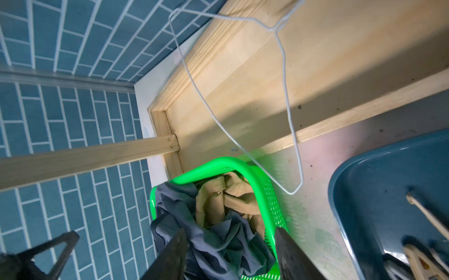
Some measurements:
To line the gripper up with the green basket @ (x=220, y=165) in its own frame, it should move 0.01 m left and 0.05 m down.
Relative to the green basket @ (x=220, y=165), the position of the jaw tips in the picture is lower.
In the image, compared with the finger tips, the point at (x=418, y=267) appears lower.
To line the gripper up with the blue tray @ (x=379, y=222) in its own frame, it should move 0.20 m right and 0.09 m down.
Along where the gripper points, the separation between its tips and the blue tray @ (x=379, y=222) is 0.08 m.
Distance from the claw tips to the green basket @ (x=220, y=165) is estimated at 0.16 m.
